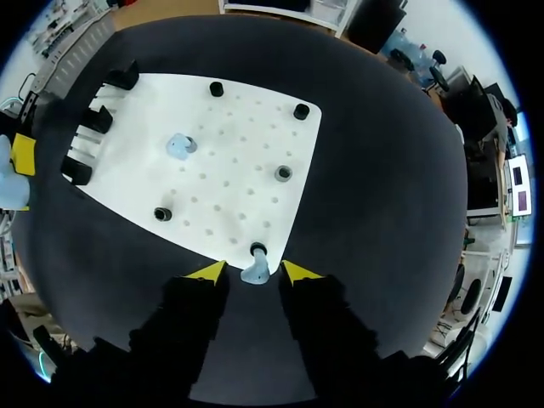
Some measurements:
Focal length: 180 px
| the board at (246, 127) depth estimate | 0.147 m. |
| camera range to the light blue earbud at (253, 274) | 0.102 m. |
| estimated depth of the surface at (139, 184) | 0.136 m. |
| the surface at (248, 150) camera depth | 0.145 m. |
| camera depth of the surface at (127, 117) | 0.141 m. |
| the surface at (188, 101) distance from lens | 0.146 m. |
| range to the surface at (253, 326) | 0.134 m. |
